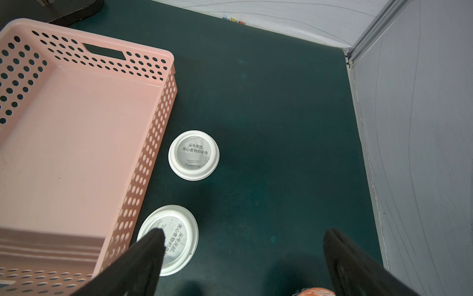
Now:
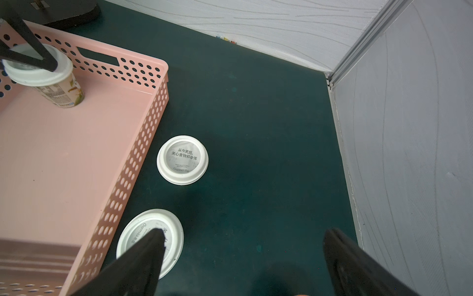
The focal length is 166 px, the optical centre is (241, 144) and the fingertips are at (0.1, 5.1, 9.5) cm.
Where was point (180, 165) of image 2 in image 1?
[191, 161]
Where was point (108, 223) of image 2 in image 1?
[128, 218]
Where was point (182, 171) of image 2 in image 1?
[194, 167]
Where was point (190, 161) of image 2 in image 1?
[201, 156]
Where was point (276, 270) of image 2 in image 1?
[291, 261]
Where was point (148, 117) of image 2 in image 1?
[157, 112]
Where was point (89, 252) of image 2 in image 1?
[112, 246]
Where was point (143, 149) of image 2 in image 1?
[155, 144]
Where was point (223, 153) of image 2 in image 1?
[234, 144]
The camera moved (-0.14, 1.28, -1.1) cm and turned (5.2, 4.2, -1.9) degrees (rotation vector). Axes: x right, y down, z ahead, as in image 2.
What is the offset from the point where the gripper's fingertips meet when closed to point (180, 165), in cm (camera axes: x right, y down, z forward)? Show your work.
In image 1: (191, 161)
Lens distortion: small
Corrected for the turn = (191, 161) rotated by (-5.2, -4.2, 1.9) degrees = (176, 175)
Shift in y = 175 − 165 = 10 px
Pixels from centre = 175 − 144 = 31 px
Depth = (focal length × move down − pixels from centre × move ahead) / shift = (166 × 1.28 − 31 × (-1.1)) / 10 = (212.48 − (-34.1)) / 10 = 246.58 / 10 = 24.7 cm
Right of the camera ≈ -9.0 cm
Down from the camera ≈ 2.9 cm
Offset = (right, down, depth) − fingertips = (-9.0, 2.9, 24.7) − (0.1, 5.1, 9.5) = (-9.1, -2.2, 15.2) cm
Between the fingers? no
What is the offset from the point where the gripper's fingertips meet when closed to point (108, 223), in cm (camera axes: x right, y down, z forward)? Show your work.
In image 1: (128, 218)
Lens distortion: small
Corrected for the turn = (128, 218) rotated by (-5.2, -4.2, 1.9) degrees = (100, 237)
Shift in y = 237 − 223 = 14 px
Pixels from centre = 237 − 144 = 93 px
Depth = (focal length × move down − pixels from centre × move ahead) / shift = (166 × 1.28 − 93 × (-1.1)) / 14 = (212.48 − (-102.3)) / 14 = 314.78 / 14 = 22.5 cm
Right of the camera ≈ -18.1 cm
Down from the camera ≈ 10.0 cm
Offset = (right, down, depth) − fingertips = (-18.1, 10.0, 22.5) − (0.1, 5.1, 9.5) = (-18.2, 4.9, 13.0) cm
Between the fingers? no
